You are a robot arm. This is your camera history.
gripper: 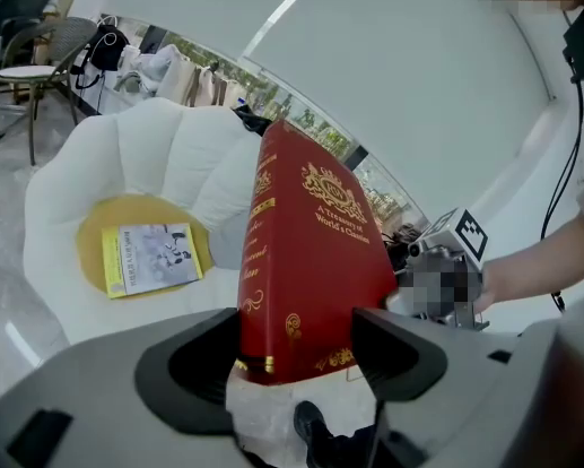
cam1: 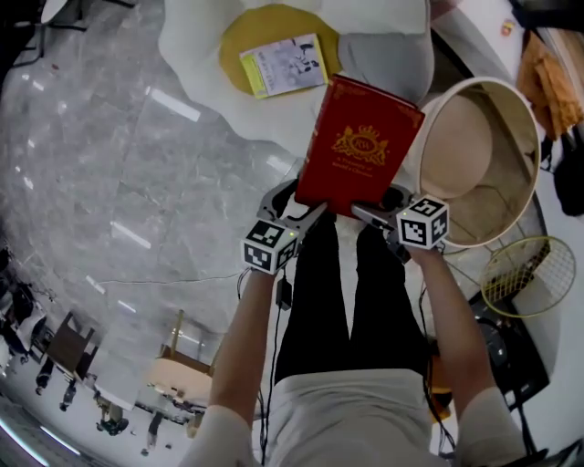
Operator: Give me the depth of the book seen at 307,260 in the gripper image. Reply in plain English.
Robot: About 10.8 centimetres.
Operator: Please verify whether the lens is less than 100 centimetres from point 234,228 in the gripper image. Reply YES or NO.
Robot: YES
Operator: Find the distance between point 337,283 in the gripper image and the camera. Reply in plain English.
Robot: Somewhere near 11.1 centimetres.
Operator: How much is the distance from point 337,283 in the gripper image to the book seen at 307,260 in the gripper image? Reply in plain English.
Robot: About 2.7 centimetres apart.
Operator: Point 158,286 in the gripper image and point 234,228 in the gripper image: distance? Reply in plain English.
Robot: roughly 28.0 centimetres
